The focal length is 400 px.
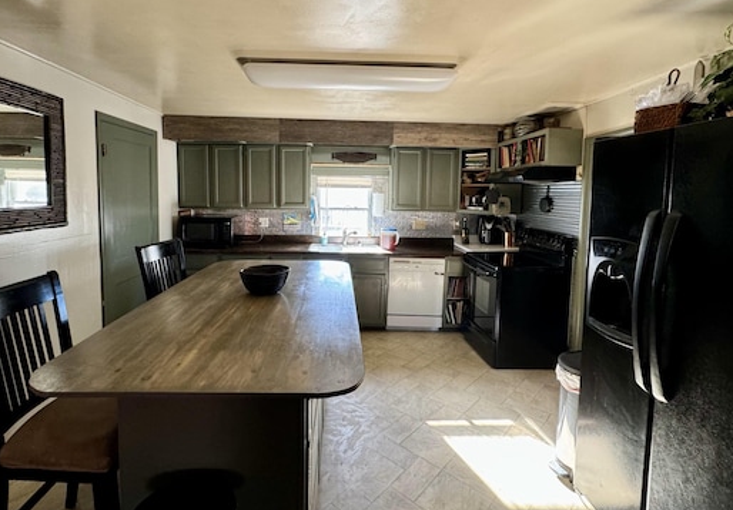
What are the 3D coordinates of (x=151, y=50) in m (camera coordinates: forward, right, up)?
(2.01, -1.15, 1.10)

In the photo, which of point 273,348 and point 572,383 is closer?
point 273,348

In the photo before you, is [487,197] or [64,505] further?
[487,197]

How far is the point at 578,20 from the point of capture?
1.70 m

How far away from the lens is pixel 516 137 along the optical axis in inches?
153

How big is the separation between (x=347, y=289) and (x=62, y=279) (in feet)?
6.03

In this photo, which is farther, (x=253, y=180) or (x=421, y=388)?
(x=253, y=180)

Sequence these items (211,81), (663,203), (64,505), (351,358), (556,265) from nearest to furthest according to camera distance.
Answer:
1. (351,358)
2. (663,203)
3. (64,505)
4. (211,81)
5. (556,265)

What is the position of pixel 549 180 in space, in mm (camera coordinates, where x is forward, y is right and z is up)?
(3484, 1565, 650)

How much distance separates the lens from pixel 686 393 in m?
1.38

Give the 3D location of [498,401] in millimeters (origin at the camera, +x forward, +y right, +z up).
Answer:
(2920, 928, -1034)

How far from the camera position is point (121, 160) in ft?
10.0

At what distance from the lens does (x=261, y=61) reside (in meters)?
2.12

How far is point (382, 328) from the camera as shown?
14.0 ft

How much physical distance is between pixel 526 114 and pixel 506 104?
516mm

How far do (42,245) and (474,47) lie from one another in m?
2.66

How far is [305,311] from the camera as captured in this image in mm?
1717

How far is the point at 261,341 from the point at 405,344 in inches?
107

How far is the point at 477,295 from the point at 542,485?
76.2 inches

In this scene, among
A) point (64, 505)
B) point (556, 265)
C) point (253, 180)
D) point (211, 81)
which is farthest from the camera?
point (253, 180)

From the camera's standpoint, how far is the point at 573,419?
215cm

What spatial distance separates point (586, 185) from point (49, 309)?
3.95 metres

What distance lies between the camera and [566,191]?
11.9 feet
